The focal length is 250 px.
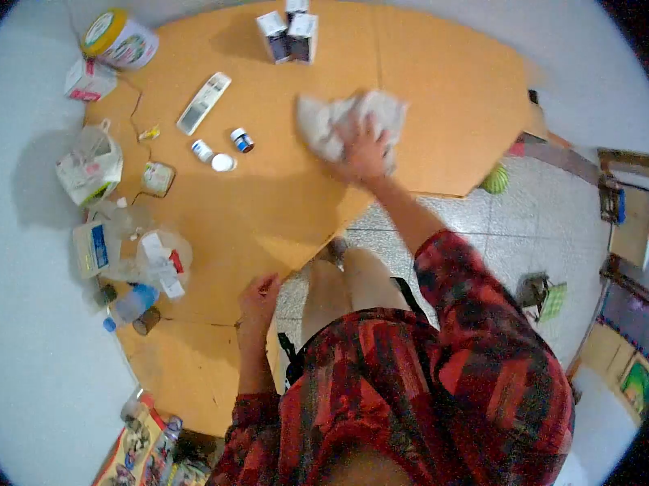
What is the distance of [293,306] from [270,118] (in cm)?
107.0

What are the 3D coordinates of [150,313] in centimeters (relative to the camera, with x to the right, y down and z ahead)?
(-47.2, 19.5, 53.9)

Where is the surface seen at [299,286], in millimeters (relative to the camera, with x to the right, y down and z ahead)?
(-137, 234, 1329)

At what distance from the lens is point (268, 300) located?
1.405 feet

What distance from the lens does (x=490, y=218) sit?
1259mm

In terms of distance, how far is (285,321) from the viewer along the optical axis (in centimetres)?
135.6

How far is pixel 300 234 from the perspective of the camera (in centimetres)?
53.3

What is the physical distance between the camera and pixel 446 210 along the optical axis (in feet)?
4.07

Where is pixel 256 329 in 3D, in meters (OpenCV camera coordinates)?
(-0.116, 0.150, 0.402)

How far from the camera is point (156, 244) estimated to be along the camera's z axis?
437 millimetres

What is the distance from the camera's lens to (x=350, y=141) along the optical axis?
452mm

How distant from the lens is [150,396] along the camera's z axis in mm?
687

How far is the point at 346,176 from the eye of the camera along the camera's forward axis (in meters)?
0.46
